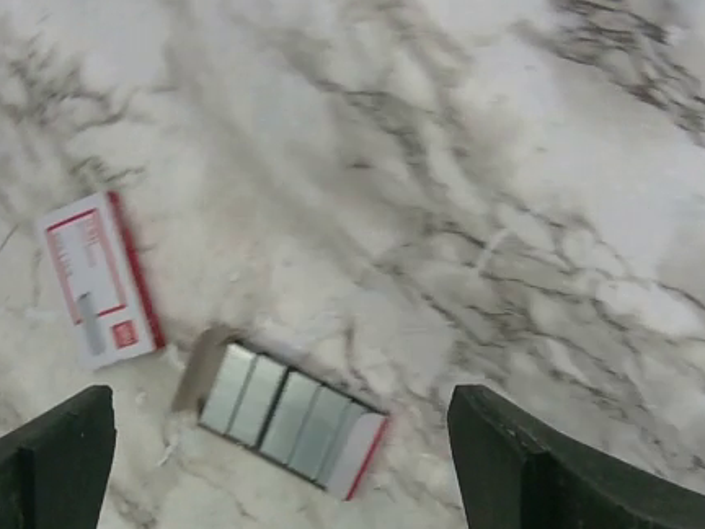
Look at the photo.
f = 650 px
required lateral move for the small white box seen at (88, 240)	left
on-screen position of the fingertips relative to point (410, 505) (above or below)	above
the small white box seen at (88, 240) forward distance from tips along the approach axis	11.3 cm
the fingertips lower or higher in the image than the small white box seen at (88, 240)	lower
